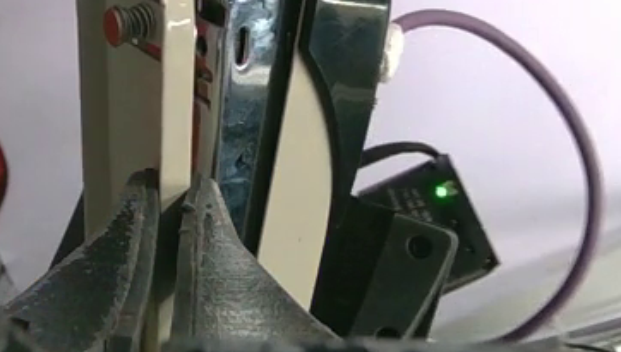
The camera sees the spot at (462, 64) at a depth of 79 centimeters.
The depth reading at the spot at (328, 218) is 17 centimeters.
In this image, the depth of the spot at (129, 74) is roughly 14 centimeters.
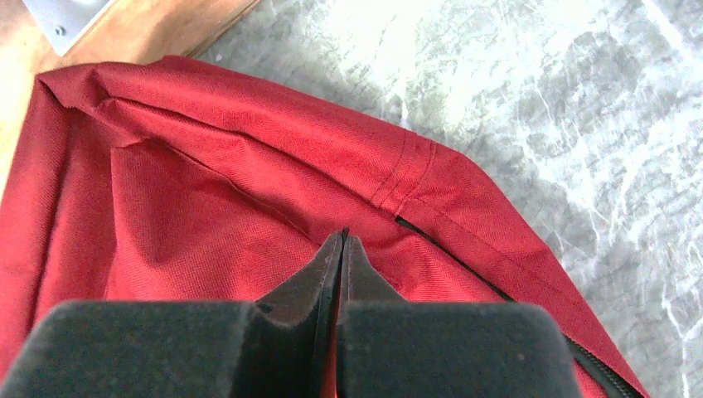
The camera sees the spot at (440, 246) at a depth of 20 centimeters.
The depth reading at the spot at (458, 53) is 21 centimeters.
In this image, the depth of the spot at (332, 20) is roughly 23 centimeters.
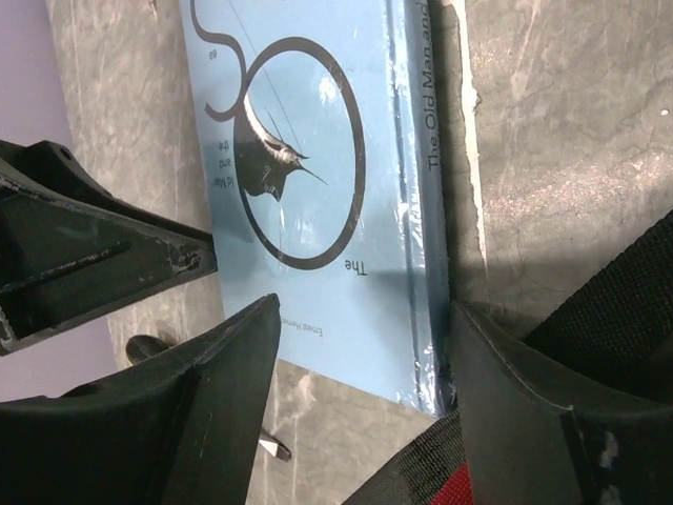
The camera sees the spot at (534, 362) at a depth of 9 centimeters.
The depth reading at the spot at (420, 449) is 17 centimeters.
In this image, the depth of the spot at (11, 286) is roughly 20 centimeters.
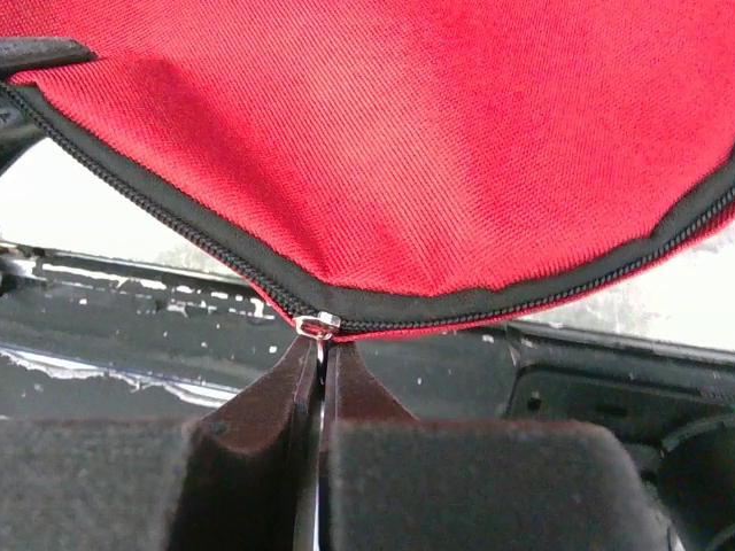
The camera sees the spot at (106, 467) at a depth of 3 centimeters.
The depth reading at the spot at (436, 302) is 13 centimeters.
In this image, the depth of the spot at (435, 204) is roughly 14 centimeters.
